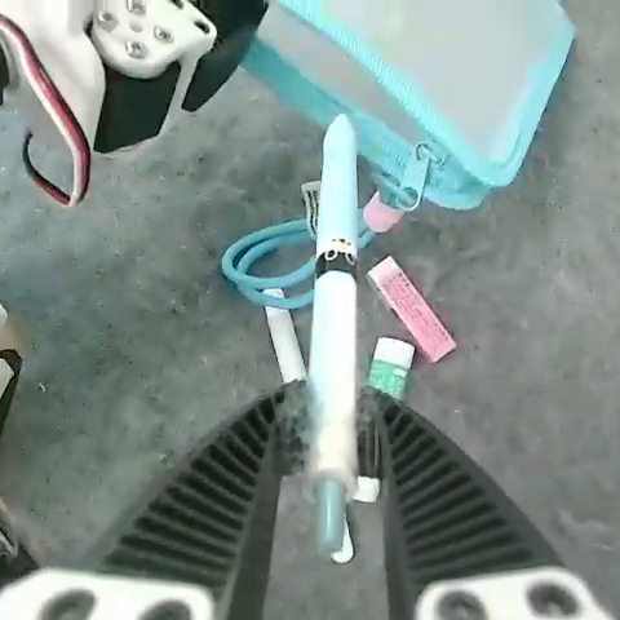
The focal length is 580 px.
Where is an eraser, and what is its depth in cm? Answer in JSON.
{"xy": [412, 309], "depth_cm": 31.2}
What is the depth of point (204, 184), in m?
0.314
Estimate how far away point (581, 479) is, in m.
0.316
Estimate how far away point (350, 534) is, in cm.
29.7
